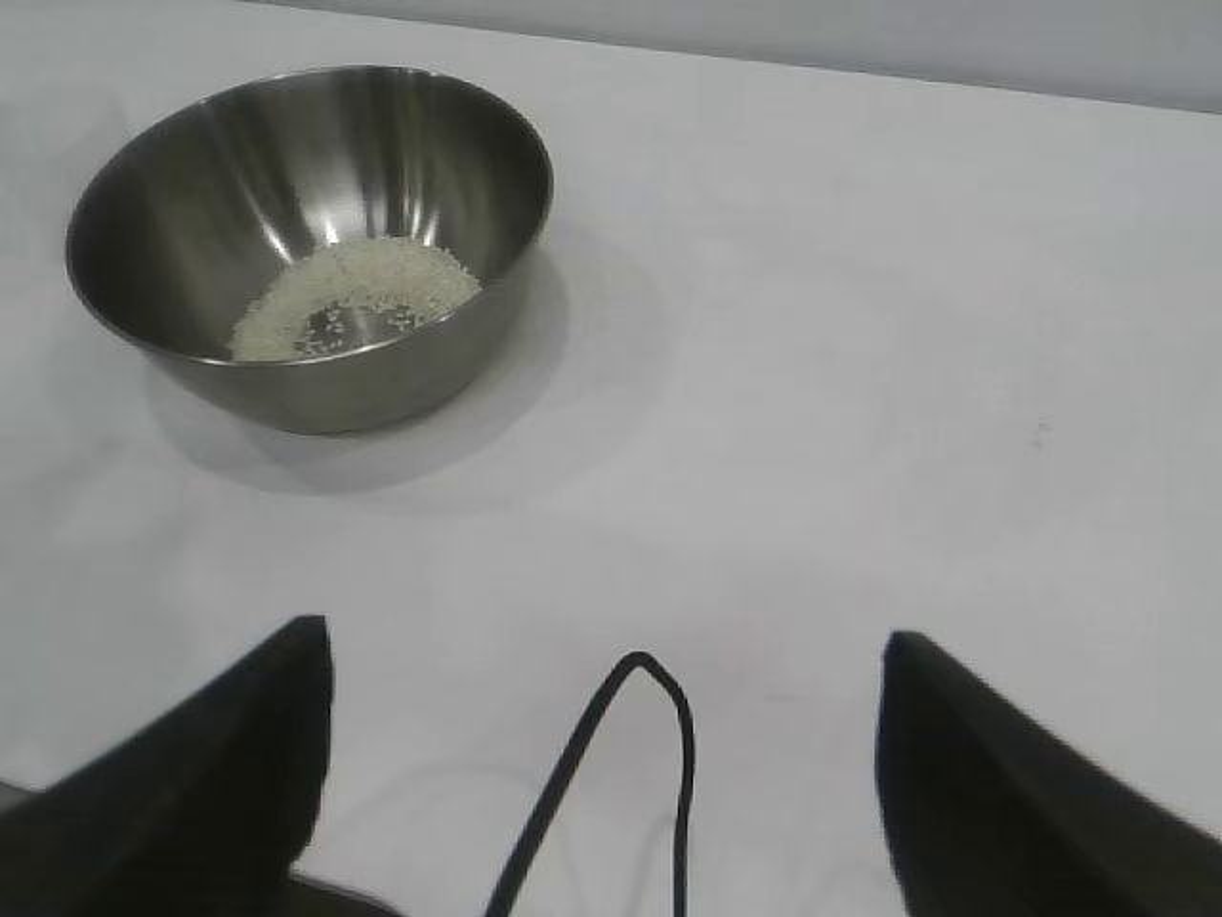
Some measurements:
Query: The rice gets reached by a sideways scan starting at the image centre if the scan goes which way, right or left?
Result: Left.
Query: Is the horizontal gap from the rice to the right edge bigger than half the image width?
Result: Yes.
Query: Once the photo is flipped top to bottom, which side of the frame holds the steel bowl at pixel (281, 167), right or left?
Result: Left.
